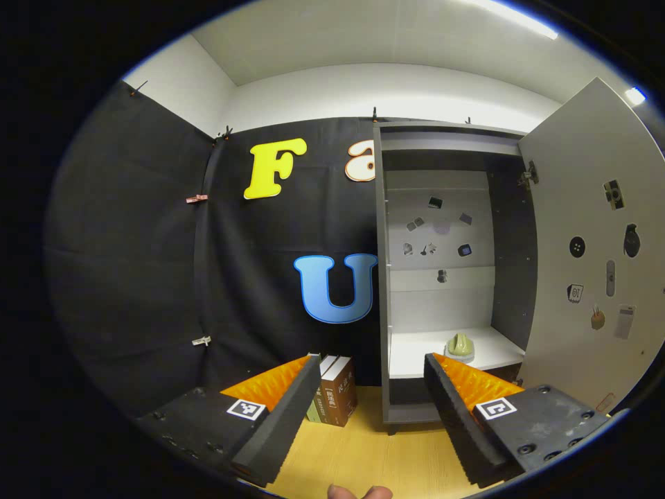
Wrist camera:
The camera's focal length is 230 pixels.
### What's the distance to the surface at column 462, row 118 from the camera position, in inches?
It's roughly 31.4 in from the lens.

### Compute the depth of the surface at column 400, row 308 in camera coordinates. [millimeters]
The depth is 677 mm.

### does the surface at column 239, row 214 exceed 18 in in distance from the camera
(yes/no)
yes

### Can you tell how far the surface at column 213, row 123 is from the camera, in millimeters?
Close to 1016 mm.

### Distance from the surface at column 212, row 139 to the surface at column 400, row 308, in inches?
That's roughly 51.0 in.

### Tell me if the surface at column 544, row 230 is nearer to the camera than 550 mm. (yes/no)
yes

